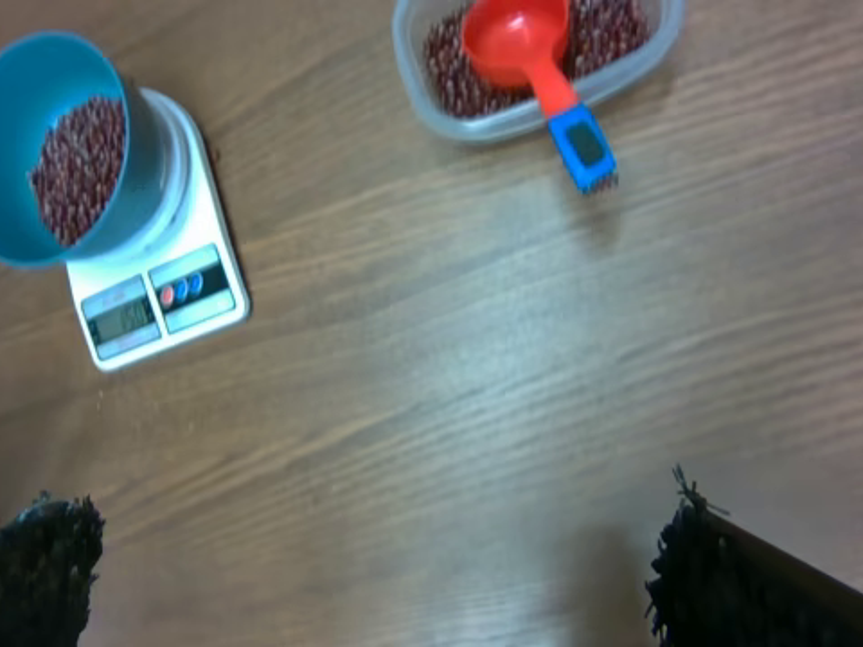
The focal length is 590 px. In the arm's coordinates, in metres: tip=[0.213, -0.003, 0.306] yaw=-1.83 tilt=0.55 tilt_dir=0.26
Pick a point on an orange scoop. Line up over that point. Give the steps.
Orange scoop: at (531, 36)
Going straight down, the gripper lands at: (522, 391)
Error right in the image ≈ 0.009 m
Error up in the image ≈ 0.222 m
Image right, in the arm's axes = (cos(yaw), sin(yaw)) = (cos(-1.83), sin(-1.83)) = (-0.256, -0.967)
Image up, in the arm's axes = (-sin(yaw), cos(yaw)) = (0.967, -0.256)
Move = error right × image right + error up × image up = 0.009 × (-0.256, -0.967) + 0.222 × (0.967, -0.256) = (0.212, -0.066) m
New position = tip + move = (0.213, -0.003) + (0.212, -0.066) = (0.425, -0.069) m
Distance to move = √(0.212² + (-0.066)²) = 0.222 m
Lined up before the move (within 0.02 m)? 0.222 ≥ 0.02, so no
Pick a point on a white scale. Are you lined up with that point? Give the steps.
White scale: at (157, 290)
Going straight down, the gripper lands at: (522, 391)
Error right in the image ≈ -0.287 m
Error up in the image ≈ 0.074 m
Image right, in the arm's axes = (cos(yaw), sin(yaw)) = (cos(-1.83), sin(-1.83)) = (-0.256, -0.967)
Image up, in the arm's axes = (-sin(yaw), cos(yaw)) = (0.967, -0.256)
Move = error right × image right + error up × image up = -0.287 × (-0.256, -0.967) + 0.074 × (0.967, -0.256) = (0.145, 0.259) m
New position = tip + move = (0.213, -0.003) + (0.145, 0.259) = (0.358, 0.256) m
Distance to move = √(0.145² + 0.259²) = 0.297 m
Lined up (within 0.02 m)? 0.297 ≥ 0.02, so no
